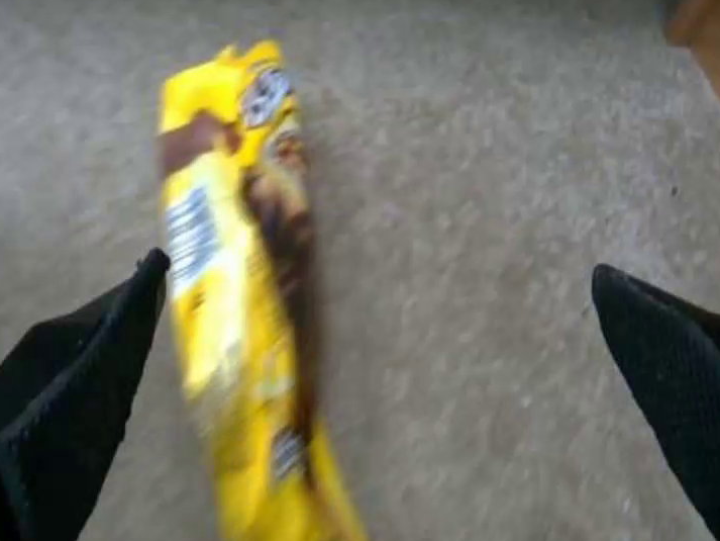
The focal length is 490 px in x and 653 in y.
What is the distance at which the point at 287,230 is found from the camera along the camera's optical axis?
0.588 feet

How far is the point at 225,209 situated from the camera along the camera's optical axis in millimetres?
189

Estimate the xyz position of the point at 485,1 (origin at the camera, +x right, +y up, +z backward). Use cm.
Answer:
(8.3, 13.3, -33.0)

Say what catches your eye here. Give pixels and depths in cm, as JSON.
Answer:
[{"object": "yellow wrapper", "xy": [247, 330], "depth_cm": 16.3}]

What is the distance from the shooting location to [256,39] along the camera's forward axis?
0.918ft

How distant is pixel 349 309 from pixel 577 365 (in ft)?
0.34

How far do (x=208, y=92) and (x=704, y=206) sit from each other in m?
0.27

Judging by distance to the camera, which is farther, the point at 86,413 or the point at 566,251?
the point at 566,251

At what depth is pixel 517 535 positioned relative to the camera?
0.19 meters

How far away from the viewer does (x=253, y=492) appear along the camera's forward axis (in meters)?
0.14

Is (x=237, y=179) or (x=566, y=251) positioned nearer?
(x=237, y=179)

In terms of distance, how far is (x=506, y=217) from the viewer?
25.4cm

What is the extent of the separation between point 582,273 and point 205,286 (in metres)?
0.18

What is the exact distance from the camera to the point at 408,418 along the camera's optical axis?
0.20 m

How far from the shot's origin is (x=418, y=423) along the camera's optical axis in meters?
0.20

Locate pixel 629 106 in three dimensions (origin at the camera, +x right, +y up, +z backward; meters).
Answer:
(0.166, 0.076, -0.308)

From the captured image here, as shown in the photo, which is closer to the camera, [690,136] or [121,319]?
[121,319]

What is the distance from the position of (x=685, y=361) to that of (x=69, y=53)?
28.4 cm
